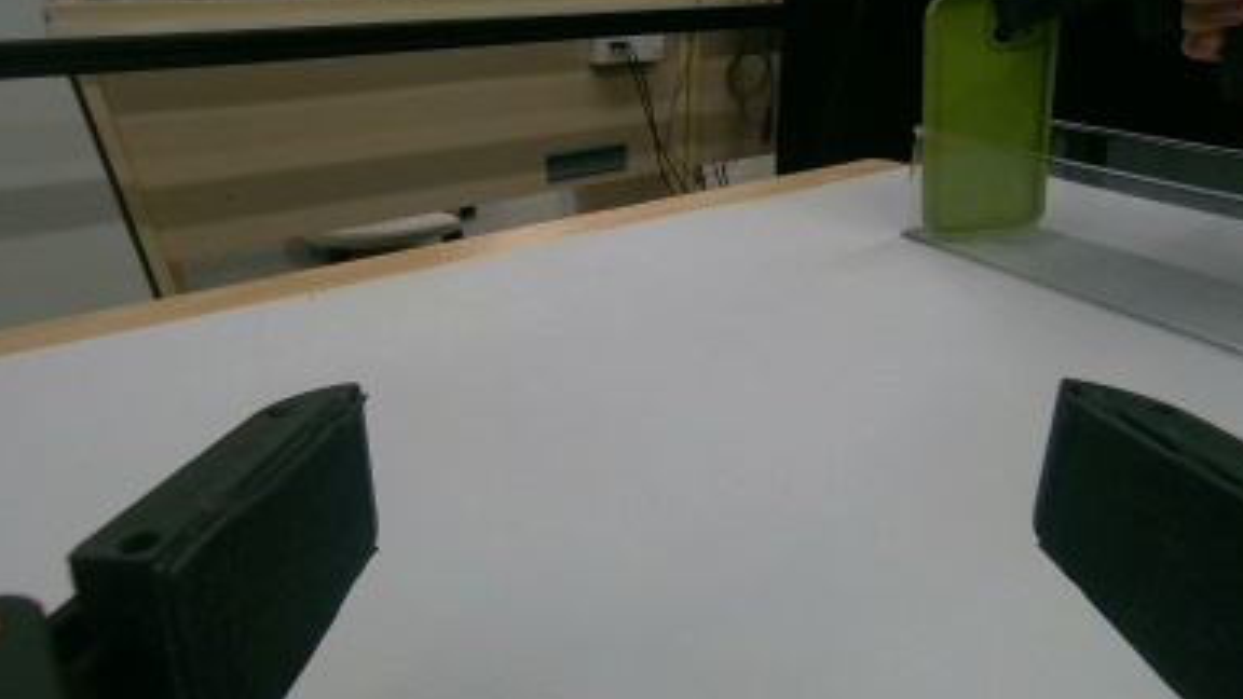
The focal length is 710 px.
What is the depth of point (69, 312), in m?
1.212
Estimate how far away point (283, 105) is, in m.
1.268
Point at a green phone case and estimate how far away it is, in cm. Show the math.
Location: (988, 72)
Edges: (925, 105), (1051, 111)
Size in the image = sqrt((1051 - 925)^2 + (111 - 105)^2) = 126 px
True size ≈ 8.5 cm
Distance = focal length * true size / size in the image = 710 * 8.5 / 126 = 47.9 cm
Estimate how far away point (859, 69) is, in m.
1.384
